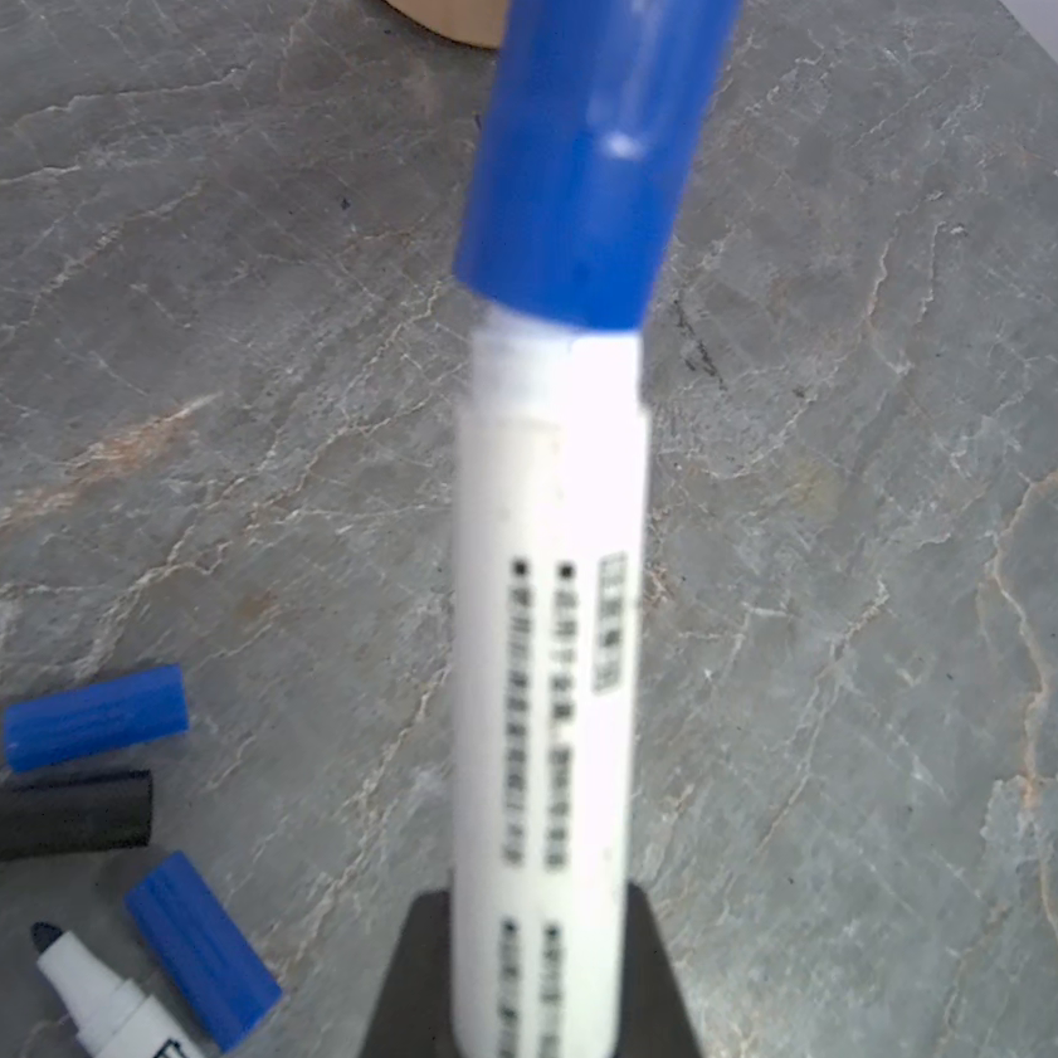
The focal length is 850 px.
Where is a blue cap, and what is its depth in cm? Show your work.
Location: (194, 936)
Edges: (148, 876), (255, 1025)
Apparent size = sqrt((255 - 148)^2 + (1025 - 876)^2) = 183 px
Real size: about 3.3 cm
Depth = focal length * real size / apparent size = 850 * 3.3 / 183 = 15.3 cm
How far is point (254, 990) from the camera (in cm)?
16.2
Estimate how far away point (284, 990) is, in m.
0.174
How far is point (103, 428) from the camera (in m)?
0.213
